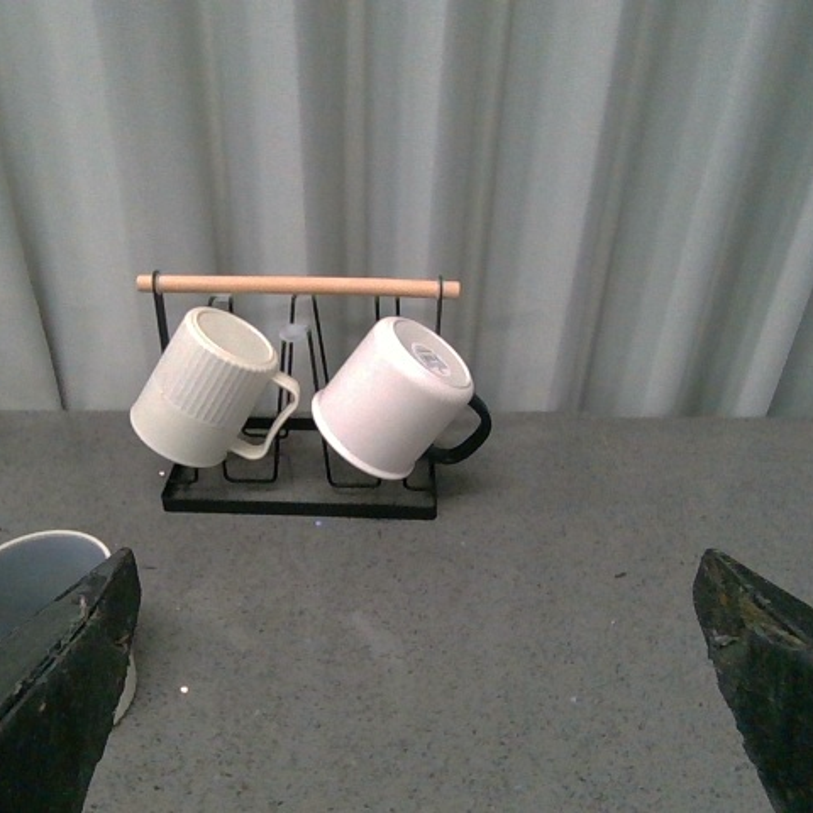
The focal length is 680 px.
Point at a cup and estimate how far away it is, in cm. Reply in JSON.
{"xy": [217, 365], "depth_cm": 46.6}
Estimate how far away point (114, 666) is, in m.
0.089
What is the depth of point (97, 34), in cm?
51.9
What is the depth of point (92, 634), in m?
0.082
